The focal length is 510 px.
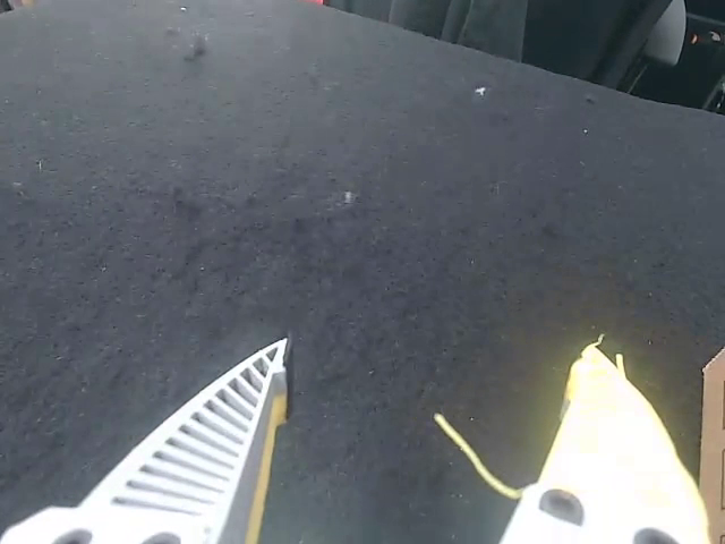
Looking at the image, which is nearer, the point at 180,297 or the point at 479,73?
the point at 180,297

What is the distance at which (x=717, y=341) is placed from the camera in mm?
238

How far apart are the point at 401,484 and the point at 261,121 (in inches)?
9.24

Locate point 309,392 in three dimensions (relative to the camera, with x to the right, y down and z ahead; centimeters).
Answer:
(-1.6, 5.2, 21.2)

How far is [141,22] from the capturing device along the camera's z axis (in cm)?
41.4

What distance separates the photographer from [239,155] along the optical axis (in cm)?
30.5

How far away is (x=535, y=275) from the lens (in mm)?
256

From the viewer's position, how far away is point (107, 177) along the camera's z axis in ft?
0.942

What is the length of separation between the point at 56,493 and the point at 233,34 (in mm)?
345

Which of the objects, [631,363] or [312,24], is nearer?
[631,363]

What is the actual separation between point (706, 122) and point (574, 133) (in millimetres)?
103

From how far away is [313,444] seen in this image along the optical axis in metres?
0.198

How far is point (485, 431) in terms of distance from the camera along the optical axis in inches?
8.01

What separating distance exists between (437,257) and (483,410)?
0.268 feet

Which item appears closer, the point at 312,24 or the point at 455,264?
the point at 455,264

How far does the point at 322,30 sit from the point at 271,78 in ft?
0.286

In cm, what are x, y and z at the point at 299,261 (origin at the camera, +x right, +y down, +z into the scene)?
(-2.5, -0.2, 25.4)

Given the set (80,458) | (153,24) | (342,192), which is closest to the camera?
(80,458)

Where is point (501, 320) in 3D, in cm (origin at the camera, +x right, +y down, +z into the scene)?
(7.0, 2.5, 23.7)

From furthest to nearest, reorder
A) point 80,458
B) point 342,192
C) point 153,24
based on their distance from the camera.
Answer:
1. point 153,24
2. point 342,192
3. point 80,458

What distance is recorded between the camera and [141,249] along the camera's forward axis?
0.833 ft

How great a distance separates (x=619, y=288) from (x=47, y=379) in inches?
10.35

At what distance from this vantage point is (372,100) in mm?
353
